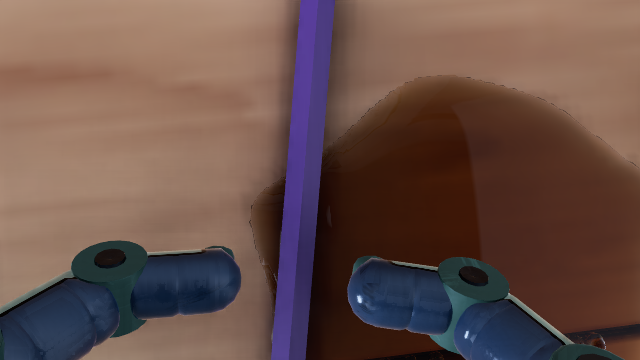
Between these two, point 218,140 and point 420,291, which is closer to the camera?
point 420,291

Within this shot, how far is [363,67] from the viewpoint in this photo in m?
0.102

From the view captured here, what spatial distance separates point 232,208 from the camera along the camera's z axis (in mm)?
100

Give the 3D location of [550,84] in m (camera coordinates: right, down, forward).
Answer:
(0.052, -0.021, 0.105)

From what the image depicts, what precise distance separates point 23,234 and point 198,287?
50mm

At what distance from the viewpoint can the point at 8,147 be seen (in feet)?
0.316

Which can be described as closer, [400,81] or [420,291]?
[420,291]

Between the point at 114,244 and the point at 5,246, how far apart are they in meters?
0.040

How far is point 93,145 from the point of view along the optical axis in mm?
98

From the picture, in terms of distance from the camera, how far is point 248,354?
0.328 ft

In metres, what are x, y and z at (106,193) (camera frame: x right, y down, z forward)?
(-0.045, 0.003, 0.098)

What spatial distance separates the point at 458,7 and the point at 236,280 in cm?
7.6

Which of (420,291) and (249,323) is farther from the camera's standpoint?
(249,323)

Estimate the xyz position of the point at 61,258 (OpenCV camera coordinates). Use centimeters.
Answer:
(-5.4, 1.6, 9.7)

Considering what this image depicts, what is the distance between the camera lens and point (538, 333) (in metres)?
0.064

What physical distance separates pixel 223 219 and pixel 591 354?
0.228 ft

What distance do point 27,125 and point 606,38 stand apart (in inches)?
5.03

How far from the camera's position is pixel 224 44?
0.100 meters

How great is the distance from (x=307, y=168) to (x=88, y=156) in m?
0.046

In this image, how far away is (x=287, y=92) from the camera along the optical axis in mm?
101

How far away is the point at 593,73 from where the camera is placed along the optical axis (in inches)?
4.15
